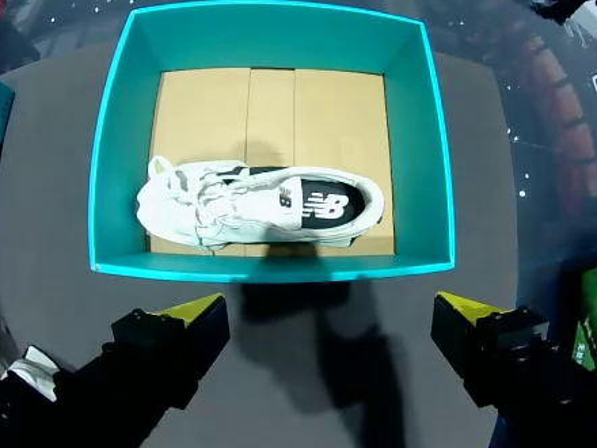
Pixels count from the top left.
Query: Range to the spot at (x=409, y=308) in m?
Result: Seen from the camera, the spot at (x=409, y=308) lies at a depth of 0.40 metres.
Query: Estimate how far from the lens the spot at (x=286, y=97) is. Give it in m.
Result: Along the camera's viewing axis, the spot at (x=286, y=97) is 0.39 metres out.
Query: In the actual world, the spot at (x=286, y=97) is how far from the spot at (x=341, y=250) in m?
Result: Between the spot at (x=286, y=97) and the spot at (x=341, y=250), the distance is 0.23 metres.
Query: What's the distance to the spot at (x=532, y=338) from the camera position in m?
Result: The camera is separated from the spot at (x=532, y=338) by 0.06 metres.
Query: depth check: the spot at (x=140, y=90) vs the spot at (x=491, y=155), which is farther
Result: In terms of distance to the camera, between the spot at (x=140, y=90) and the spot at (x=491, y=155) the larger belongs to the spot at (x=491, y=155).
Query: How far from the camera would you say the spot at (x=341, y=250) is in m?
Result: The spot at (x=341, y=250) lies at roughly 0.39 metres from the camera.
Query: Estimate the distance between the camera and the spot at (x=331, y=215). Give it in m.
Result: The distance from the camera to the spot at (x=331, y=215) is 0.34 metres.
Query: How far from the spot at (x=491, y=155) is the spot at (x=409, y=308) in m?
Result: The vector from the spot at (x=409, y=308) to the spot at (x=491, y=155) has a length of 0.32 metres.
